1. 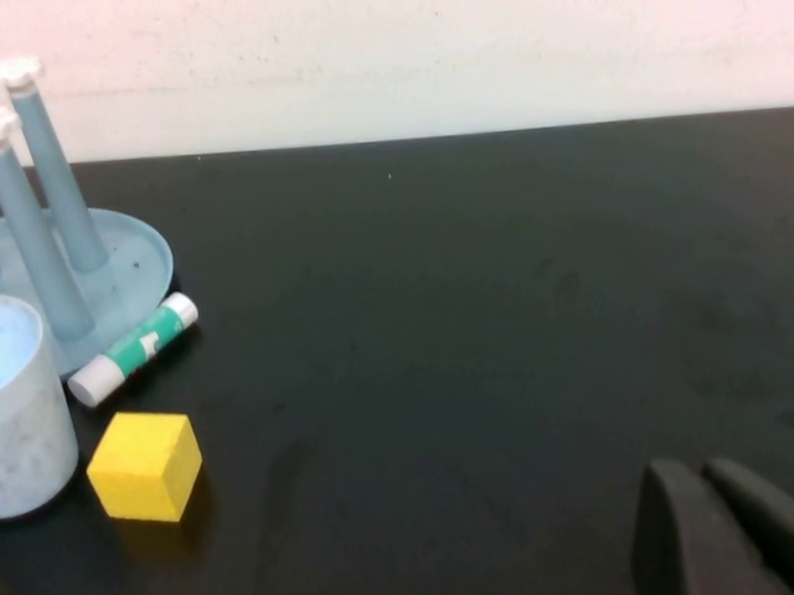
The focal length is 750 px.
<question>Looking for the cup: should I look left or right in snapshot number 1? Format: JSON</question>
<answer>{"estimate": "left"}</answer>
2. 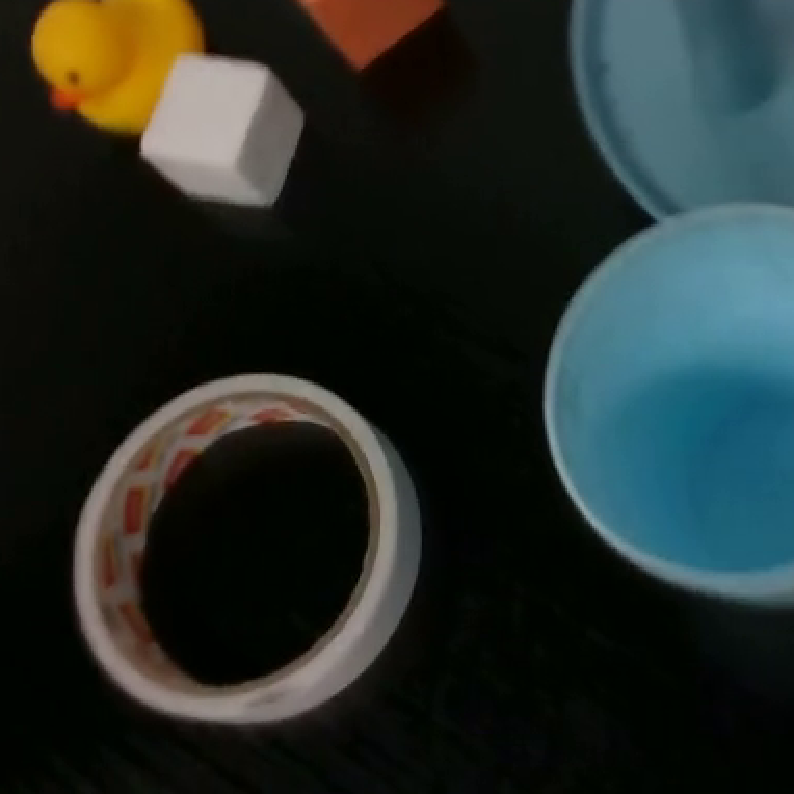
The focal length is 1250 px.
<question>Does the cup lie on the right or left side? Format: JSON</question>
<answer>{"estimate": "right"}</answer>
